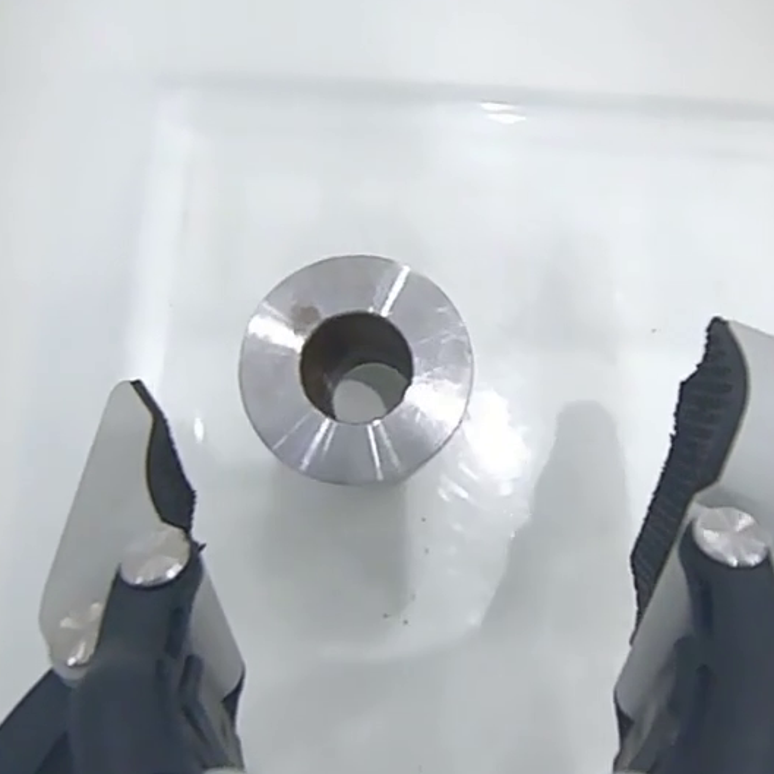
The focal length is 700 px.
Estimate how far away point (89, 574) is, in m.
0.086
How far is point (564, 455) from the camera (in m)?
0.164
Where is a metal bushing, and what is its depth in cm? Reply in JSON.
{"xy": [354, 356], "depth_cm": 12.5}
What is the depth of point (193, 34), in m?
0.156
